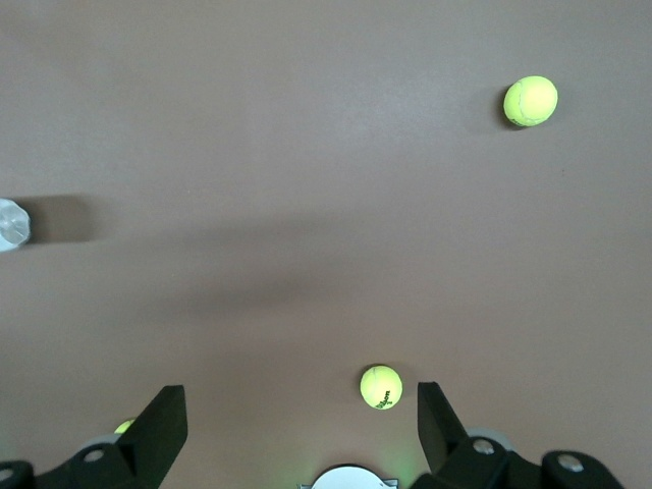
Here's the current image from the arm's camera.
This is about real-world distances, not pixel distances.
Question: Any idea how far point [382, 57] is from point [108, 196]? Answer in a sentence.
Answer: They're about 47.3 cm apart.

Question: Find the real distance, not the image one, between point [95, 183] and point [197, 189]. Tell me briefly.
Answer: 16.4 cm

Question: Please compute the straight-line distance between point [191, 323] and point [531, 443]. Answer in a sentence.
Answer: It's about 63.8 cm.

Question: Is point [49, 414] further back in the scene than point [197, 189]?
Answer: yes

